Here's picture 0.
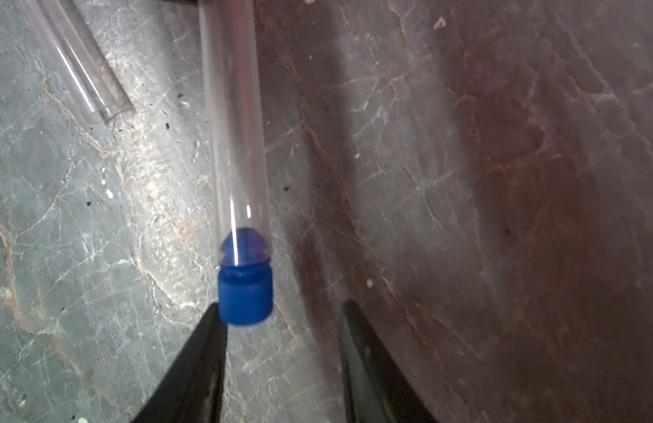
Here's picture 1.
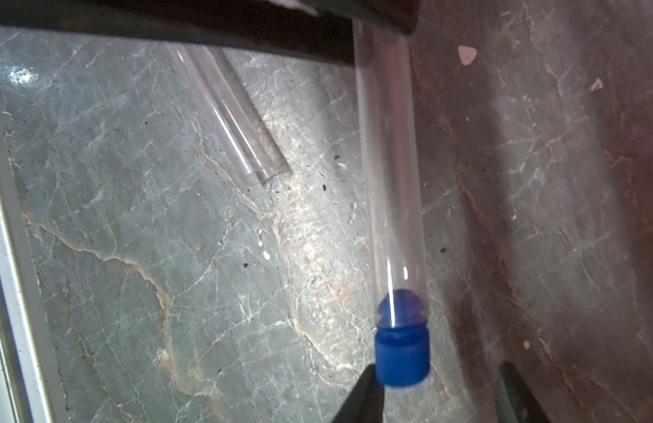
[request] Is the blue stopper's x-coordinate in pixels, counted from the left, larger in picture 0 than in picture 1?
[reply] no
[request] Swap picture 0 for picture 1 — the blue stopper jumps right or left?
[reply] right
